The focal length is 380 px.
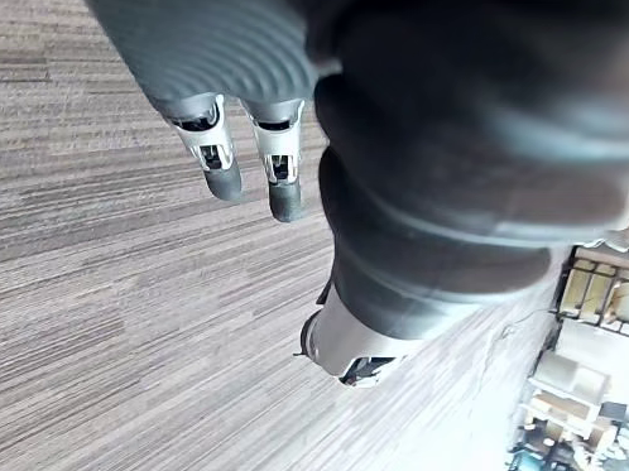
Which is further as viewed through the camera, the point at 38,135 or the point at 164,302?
the point at 164,302

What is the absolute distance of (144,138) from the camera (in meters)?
0.599

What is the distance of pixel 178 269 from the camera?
2.311ft

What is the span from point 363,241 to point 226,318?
0.785 metres

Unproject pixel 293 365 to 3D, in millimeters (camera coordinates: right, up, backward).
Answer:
(-58, -360, -1028)

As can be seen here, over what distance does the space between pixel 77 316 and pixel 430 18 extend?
69.1 centimetres

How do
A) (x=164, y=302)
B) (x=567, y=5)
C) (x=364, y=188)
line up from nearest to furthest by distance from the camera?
(x=567, y=5) → (x=364, y=188) → (x=164, y=302)

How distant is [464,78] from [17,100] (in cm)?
59.2

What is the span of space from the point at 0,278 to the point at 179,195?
0.268 m

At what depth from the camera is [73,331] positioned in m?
0.606

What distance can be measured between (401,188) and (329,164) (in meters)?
0.023

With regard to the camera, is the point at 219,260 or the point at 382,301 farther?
the point at 219,260

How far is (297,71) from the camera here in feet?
0.305

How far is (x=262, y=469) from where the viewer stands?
1064 millimetres

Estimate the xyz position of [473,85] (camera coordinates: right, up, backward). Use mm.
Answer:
(22, 21, -53)

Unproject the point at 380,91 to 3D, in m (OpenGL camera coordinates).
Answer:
(0.011, 0.023, -0.062)

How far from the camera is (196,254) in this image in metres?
0.719

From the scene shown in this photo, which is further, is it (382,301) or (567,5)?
(382,301)

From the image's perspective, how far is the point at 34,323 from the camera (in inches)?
22.23

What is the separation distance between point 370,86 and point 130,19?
5.5cm

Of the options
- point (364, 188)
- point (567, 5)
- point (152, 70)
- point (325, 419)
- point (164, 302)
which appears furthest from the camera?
point (325, 419)

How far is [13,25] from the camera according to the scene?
1.525 ft

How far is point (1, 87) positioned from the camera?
0.473 m
